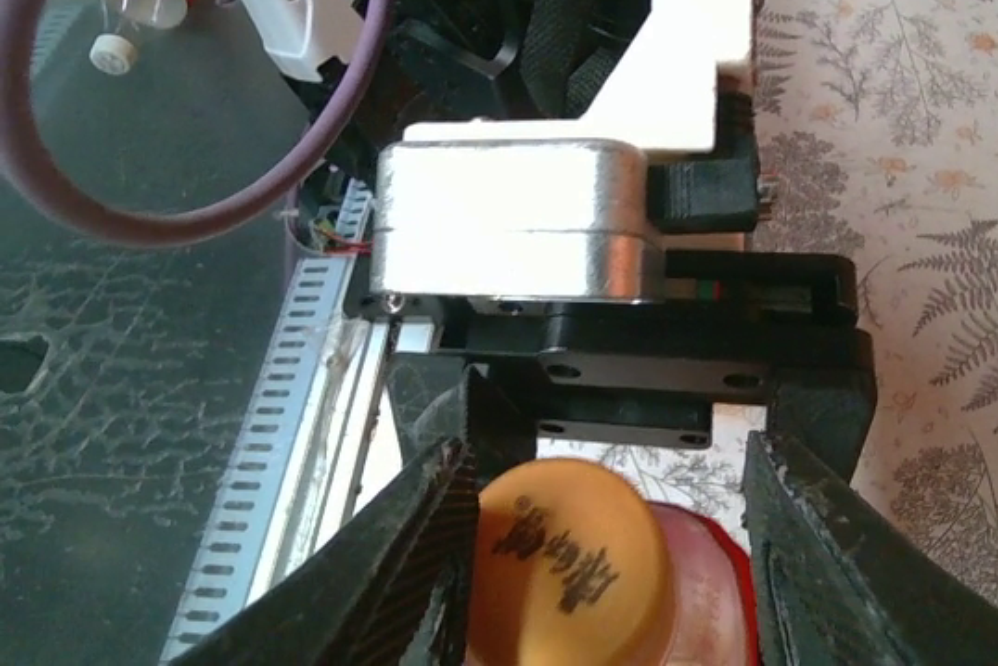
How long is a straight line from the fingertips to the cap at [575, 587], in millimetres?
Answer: 15 millimetres
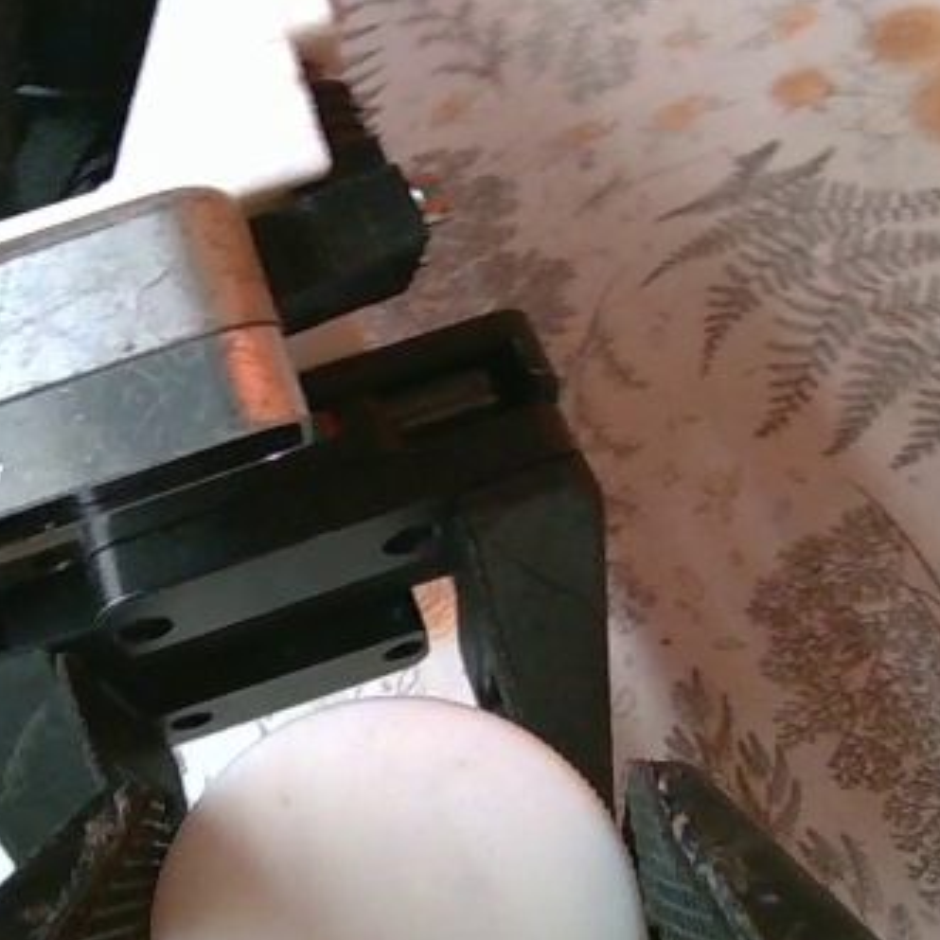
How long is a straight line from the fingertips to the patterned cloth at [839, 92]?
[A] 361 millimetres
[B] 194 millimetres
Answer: A
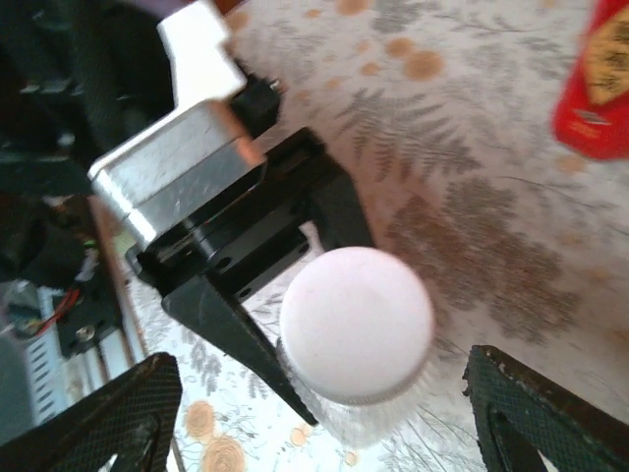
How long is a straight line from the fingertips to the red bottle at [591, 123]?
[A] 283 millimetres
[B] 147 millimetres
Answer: A
